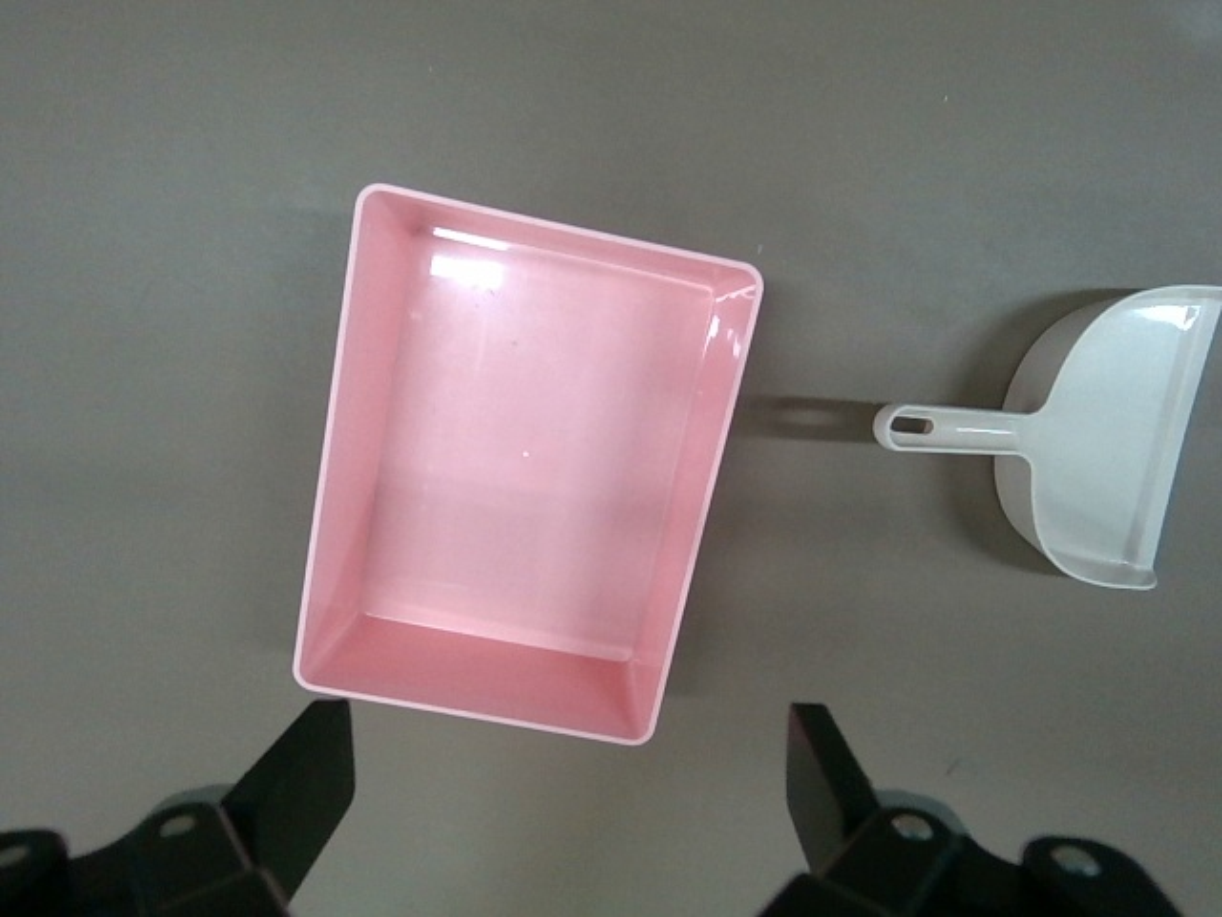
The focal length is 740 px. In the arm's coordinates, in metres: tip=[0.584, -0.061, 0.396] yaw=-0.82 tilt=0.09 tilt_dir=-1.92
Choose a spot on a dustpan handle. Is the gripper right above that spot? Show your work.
Dustpan handle: at (965, 425)
Where the gripper would land: (580, 459)
Offset right in the image ≈ 0.257 m
Offset up in the image ≈ 0.027 m
Image right, in the arm's axes = (cos(yaw), sin(yaw)) = (cos(-0.82), sin(-0.82)) = (0.682, -0.731)
Image up, in the arm's axes = (-sin(yaw), cos(yaw)) = (0.731, 0.682)
Move = offset right * image right + offset up * image up = 0.257 * (0.682, -0.731) + 0.027 * (0.731, 0.682) = (0.195, -0.169) m
New position = tip + move = (0.584, -0.061) + (0.195, -0.169) = (0.779, -0.230) m
Length of the move = sqrt(0.195^2 + (-0.169)^2) = 0.258 m
Lined up (within 0.02 m)? 0.258 >= 0.02, so no
